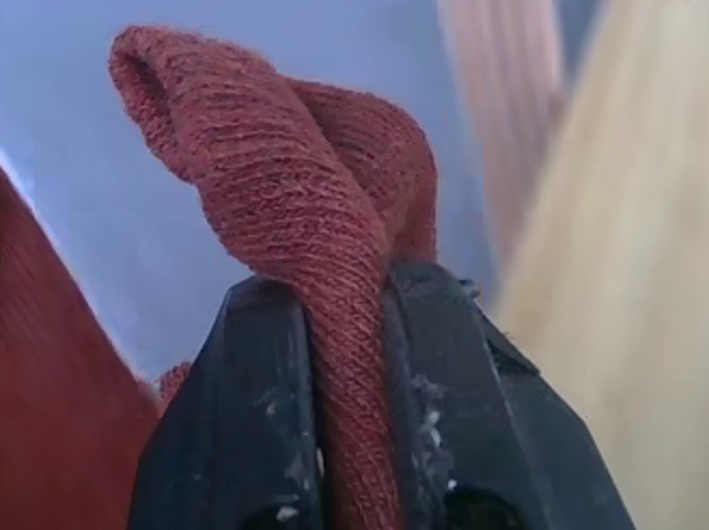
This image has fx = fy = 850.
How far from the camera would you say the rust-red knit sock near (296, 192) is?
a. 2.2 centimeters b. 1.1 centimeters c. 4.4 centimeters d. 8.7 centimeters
d. 8.7 centimeters
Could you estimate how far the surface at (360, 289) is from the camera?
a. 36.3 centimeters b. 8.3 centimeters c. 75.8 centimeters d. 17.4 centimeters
b. 8.3 centimeters
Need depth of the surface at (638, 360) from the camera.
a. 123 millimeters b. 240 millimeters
b. 240 millimeters
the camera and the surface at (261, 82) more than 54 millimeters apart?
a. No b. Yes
b. Yes
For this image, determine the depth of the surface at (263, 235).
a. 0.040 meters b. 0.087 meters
b. 0.087 meters
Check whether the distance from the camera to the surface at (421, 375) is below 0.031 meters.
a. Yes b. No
b. No
